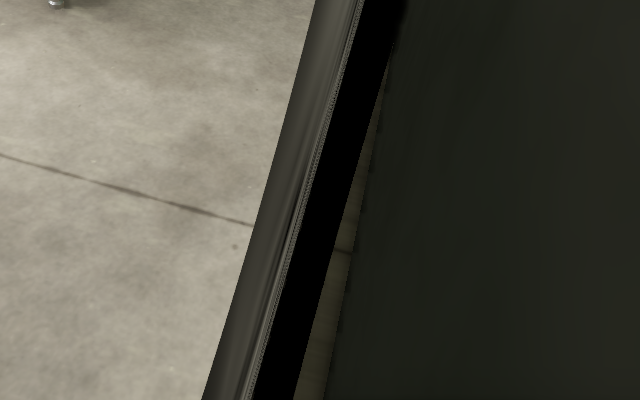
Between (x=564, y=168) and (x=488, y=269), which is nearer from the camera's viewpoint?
(x=564, y=168)

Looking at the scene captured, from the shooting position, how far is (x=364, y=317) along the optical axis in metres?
0.644

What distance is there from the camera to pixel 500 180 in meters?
0.308

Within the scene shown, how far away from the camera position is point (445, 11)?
0.688 metres

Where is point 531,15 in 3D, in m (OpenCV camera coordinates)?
(0.131, -0.114, 0.337)

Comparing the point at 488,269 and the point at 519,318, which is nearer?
the point at 519,318

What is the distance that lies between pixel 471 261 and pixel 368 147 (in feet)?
2.799

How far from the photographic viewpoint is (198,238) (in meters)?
0.940

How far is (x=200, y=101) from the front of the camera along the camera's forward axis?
1147 millimetres

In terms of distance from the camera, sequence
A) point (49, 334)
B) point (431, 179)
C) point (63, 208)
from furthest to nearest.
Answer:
point (63, 208), point (49, 334), point (431, 179)

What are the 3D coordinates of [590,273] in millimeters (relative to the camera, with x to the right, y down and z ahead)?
(94, 26, 190)

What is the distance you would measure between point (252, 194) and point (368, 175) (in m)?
0.235

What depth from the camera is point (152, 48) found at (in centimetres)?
122.2

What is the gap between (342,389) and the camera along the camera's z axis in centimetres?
65.5

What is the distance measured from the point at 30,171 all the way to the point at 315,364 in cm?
59.9

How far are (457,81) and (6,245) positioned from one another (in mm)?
745

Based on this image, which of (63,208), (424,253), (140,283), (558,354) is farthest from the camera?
(63,208)

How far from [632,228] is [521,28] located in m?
0.215

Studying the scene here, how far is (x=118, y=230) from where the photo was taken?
0.919m

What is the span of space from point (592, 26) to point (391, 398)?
291 millimetres

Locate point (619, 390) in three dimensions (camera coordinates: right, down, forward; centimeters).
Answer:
(8.6, 5.5, 15.7)

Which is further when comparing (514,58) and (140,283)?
(140,283)

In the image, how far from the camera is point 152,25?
1.272 m
